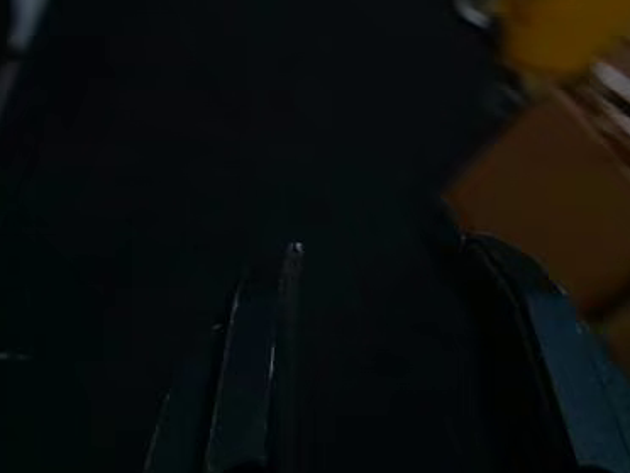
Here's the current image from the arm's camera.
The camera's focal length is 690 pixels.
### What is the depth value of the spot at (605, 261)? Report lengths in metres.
The spot at (605, 261) sits about 0.820 m away.

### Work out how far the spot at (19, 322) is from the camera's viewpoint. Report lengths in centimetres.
Roughly 82.2 cm from the viewpoint.

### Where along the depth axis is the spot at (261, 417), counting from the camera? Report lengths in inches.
Depth: 2.9 in.

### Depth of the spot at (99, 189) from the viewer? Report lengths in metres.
0.936 m, roughly.

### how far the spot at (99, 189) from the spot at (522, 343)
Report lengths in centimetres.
About 91.5 cm apart.

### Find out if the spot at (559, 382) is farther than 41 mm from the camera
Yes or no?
yes

